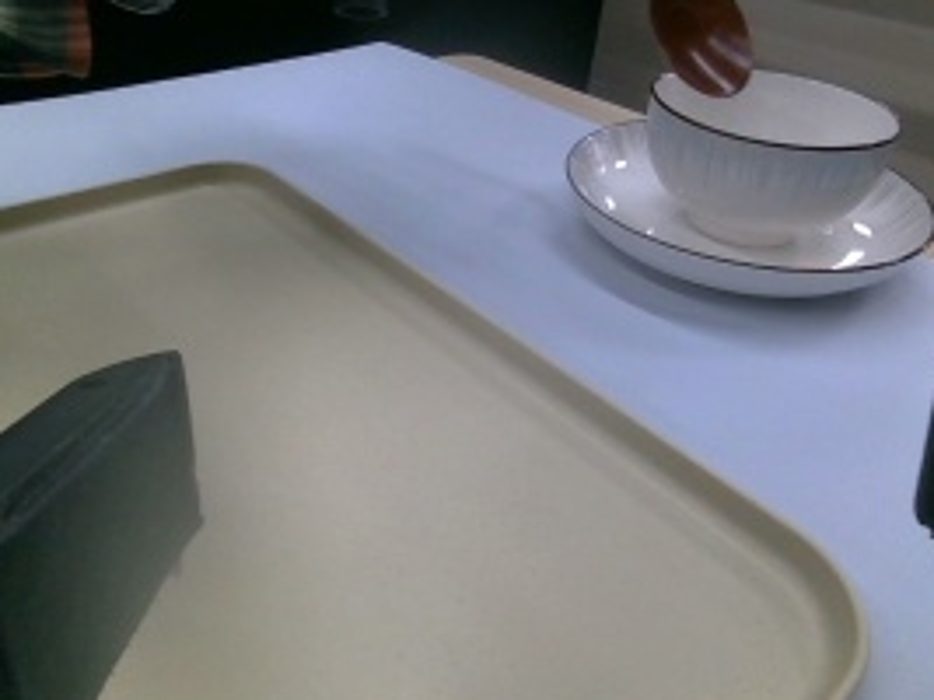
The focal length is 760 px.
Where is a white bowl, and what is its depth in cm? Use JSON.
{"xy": [771, 155], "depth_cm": 31.4}
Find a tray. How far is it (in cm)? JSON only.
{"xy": [477, 575], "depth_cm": 21.3}
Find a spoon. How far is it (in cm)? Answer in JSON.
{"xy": [697, 22], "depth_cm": 33.5}
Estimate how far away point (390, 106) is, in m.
0.546
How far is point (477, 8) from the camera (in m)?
1.196
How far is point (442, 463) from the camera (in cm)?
24.8
